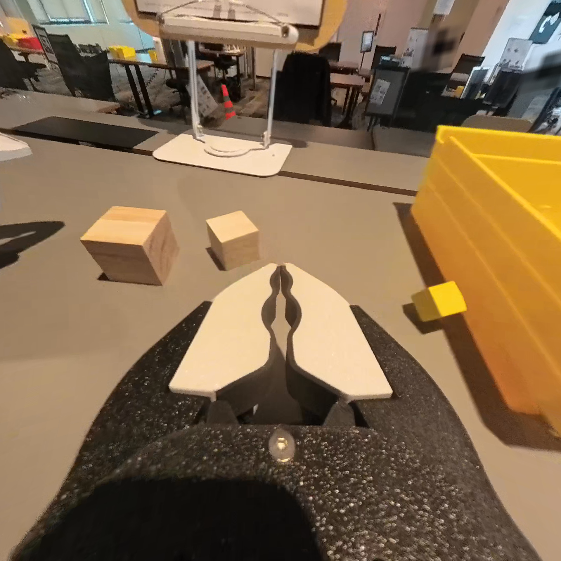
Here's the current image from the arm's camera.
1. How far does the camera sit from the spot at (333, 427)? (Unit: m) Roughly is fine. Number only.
0.05
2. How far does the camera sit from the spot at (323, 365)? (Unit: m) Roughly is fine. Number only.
0.07
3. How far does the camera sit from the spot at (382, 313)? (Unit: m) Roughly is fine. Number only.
0.22
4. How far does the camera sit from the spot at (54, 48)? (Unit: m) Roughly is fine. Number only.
2.62
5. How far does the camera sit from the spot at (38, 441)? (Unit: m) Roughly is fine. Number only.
0.14
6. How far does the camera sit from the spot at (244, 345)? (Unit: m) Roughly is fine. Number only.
0.08
